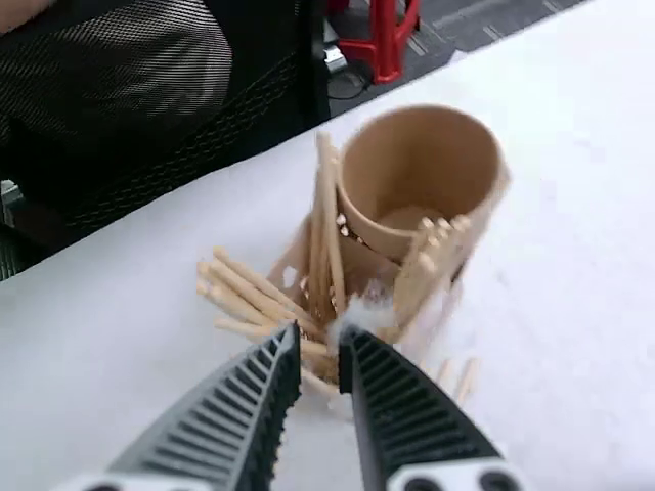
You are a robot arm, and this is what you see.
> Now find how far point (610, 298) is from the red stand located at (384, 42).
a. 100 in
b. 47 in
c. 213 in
b.
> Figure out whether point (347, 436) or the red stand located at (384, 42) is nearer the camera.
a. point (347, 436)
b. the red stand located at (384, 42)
a.
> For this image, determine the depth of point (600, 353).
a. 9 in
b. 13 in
b.
